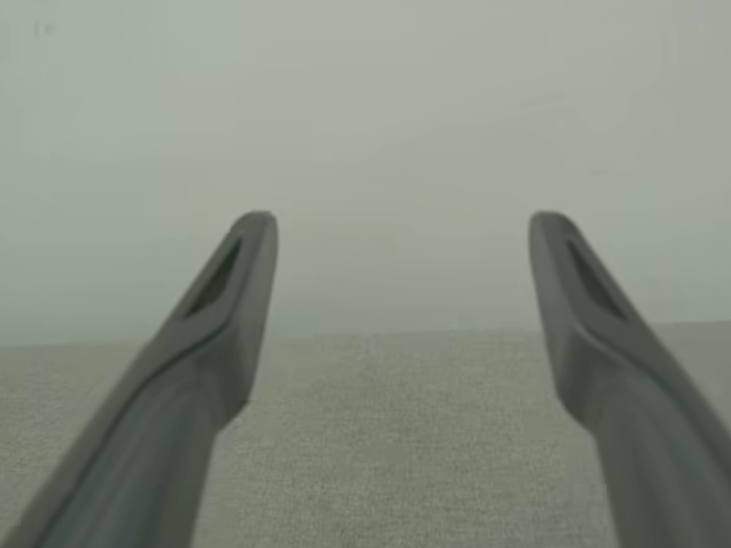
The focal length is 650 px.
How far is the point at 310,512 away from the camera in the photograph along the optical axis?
334 millimetres

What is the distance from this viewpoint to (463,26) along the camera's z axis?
0.567 m

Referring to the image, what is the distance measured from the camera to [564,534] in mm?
305

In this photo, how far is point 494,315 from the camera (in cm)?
68.3

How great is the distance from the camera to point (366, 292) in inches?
27.25

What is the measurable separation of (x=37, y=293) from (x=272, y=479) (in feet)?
1.685

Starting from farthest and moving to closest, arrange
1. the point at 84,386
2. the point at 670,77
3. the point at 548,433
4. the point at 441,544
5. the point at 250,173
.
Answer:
the point at 250,173
the point at 670,77
the point at 84,386
the point at 548,433
the point at 441,544

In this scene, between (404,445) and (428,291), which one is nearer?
(404,445)

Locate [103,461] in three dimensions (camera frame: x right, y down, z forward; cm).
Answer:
(-2.8, 2.0, 7.2)

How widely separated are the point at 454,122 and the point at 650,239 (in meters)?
0.232

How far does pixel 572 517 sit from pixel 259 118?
0.462 m

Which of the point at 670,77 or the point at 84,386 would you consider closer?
the point at 84,386

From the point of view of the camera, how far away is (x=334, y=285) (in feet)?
2.274

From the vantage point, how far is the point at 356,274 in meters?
0.685

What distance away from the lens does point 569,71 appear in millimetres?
572

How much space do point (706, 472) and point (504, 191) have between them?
0.584 m

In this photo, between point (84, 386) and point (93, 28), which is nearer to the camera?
point (84, 386)

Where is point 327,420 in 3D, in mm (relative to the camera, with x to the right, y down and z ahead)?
(-23, 87, 400)

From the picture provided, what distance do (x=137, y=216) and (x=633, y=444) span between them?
0.680m

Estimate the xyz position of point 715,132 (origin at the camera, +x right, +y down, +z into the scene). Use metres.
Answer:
(0.333, -0.134, 0.579)

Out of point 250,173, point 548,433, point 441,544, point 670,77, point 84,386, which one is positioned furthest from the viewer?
point 250,173

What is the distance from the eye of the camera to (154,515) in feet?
0.232

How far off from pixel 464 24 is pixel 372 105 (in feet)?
0.383
